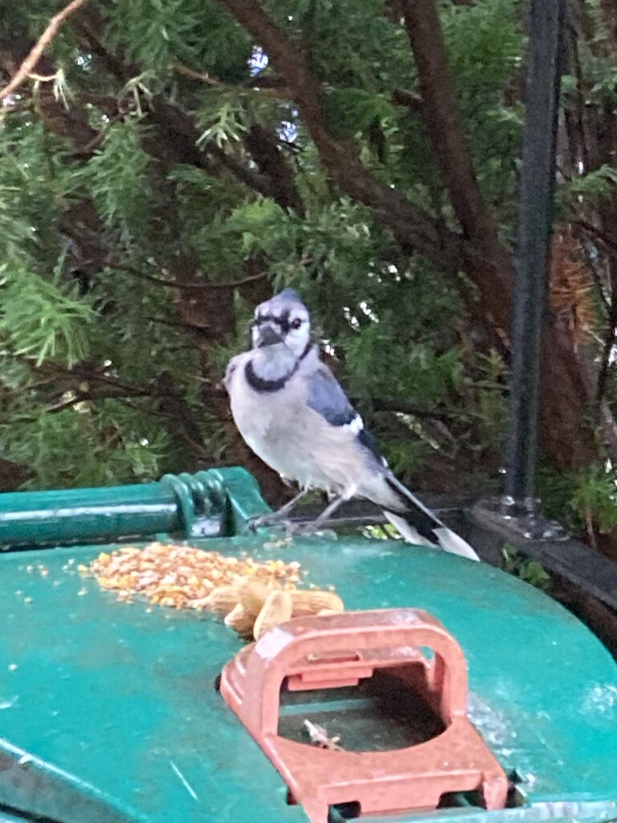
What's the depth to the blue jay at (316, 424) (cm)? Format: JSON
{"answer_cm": 107.8}
